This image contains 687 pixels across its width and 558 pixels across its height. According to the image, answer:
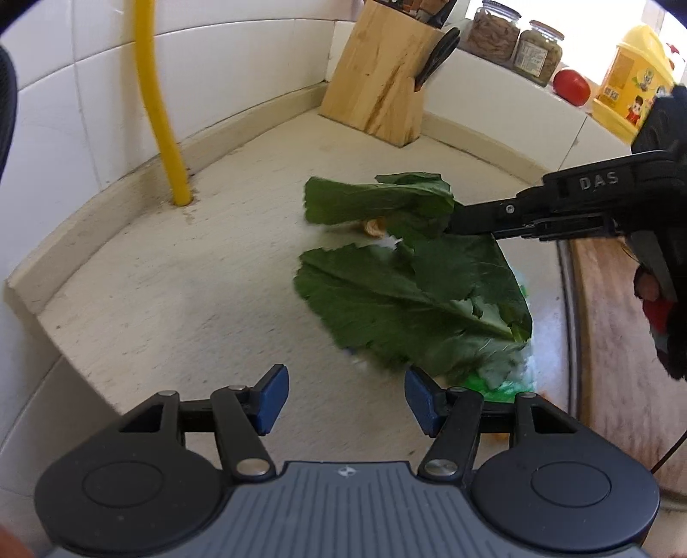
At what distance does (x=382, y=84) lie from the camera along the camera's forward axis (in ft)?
1.242

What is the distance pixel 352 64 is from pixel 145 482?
510 millimetres

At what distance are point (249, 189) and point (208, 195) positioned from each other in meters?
0.044

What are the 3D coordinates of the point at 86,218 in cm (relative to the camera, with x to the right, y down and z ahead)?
(-22.6, -7.2, 20.6)

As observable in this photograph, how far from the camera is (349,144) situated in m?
0.416

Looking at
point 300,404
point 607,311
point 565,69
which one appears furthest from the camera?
point 565,69

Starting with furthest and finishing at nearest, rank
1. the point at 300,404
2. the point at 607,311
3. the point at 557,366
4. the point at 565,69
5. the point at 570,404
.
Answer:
the point at 565,69 → the point at 607,311 → the point at 557,366 → the point at 570,404 → the point at 300,404

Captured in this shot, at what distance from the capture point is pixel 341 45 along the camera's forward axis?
43.3 centimetres

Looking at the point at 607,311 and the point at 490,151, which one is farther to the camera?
the point at 490,151

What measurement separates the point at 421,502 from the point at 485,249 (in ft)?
0.579

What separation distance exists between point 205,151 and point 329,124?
219 millimetres

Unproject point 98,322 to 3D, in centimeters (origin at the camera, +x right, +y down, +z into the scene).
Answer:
(-18.8, 1.7, 19.1)

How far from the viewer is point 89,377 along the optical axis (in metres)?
0.166

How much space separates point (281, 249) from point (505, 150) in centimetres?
42.9

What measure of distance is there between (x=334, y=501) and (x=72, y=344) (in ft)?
0.785

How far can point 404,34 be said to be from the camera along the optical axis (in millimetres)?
309

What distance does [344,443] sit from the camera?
178mm

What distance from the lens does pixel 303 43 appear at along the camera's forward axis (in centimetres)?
37.7

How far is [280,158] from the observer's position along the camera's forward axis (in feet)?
1.184

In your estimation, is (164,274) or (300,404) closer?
(300,404)

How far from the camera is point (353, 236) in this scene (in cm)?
29.1

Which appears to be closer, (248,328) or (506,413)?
(506,413)

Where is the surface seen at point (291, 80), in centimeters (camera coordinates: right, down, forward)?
(-8.3, -34.5, 41.1)
